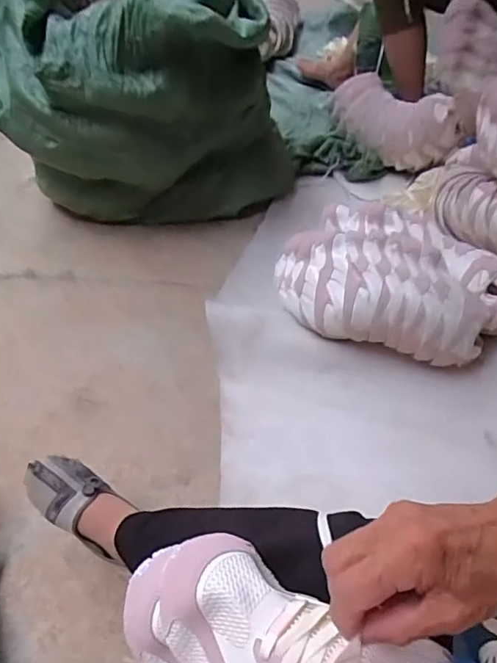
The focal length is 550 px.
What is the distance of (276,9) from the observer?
96.18 inches

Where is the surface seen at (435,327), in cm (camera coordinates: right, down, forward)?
(31.0, 0.1, 92.1)

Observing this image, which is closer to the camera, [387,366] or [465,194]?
[387,366]

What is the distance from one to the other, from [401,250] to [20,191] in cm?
110.8

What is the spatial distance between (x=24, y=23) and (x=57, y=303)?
504 millimetres

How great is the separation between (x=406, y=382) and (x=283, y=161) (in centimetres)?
79.6

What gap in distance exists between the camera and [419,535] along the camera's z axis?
0.251m

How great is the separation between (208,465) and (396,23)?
4.610 feet

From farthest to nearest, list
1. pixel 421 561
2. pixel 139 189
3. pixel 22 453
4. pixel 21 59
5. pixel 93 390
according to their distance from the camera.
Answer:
1. pixel 139 189
2. pixel 21 59
3. pixel 93 390
4. pixel 22 453
5. pixel 421 561

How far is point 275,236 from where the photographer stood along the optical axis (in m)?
1.364

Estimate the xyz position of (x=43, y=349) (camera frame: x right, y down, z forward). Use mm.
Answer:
(-402, 47, 1113)

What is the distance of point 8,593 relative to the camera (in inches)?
28.23

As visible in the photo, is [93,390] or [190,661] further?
[93,390]

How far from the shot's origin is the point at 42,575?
72.7 cm

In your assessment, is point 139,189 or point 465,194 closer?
point 465,194

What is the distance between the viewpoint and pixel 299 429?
0.927 metres

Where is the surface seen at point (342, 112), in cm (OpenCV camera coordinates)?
(25.9, -56.8, 164.5)

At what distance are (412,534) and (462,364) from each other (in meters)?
0.749

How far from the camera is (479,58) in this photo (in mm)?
1391

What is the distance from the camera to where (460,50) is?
1393 mm

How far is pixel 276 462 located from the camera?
0.881 m

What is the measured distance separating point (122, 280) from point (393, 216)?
0.587 m

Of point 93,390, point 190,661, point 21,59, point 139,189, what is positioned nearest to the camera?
point 190,661
